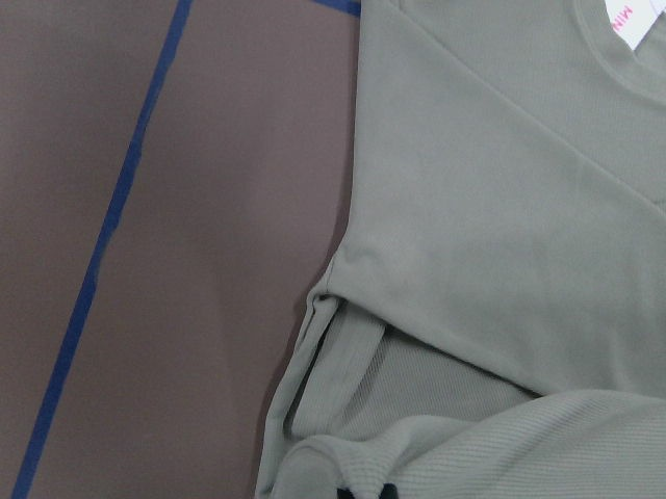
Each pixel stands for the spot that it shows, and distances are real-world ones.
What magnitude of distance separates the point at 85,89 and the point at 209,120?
0.282ft

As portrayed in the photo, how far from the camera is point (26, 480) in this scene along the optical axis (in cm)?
30.6

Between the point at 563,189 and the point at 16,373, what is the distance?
391 millimetres

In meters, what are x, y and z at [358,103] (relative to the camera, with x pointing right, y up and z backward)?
(0.017, 0.104, -0.339)

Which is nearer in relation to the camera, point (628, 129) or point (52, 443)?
point (52, 443)

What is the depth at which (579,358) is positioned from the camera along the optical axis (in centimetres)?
33.8

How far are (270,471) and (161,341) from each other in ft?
0.37

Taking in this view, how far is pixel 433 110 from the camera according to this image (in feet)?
1.12

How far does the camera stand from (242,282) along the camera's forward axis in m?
0.33

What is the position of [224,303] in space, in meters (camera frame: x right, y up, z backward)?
(-0.074, -0.034, -0.327)

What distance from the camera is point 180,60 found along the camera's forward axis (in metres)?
0.34

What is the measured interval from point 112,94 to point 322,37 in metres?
0.15

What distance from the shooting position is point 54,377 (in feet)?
1.04

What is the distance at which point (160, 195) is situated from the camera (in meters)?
0.33

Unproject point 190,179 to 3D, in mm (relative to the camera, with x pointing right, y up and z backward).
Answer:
(-98, 50, -331)

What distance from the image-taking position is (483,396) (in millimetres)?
332

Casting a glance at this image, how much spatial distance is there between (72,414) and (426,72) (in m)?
0.33

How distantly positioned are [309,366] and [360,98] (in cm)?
18.9

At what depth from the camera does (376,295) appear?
1.083 feet

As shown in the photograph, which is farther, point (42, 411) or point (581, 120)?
point (581, 120)
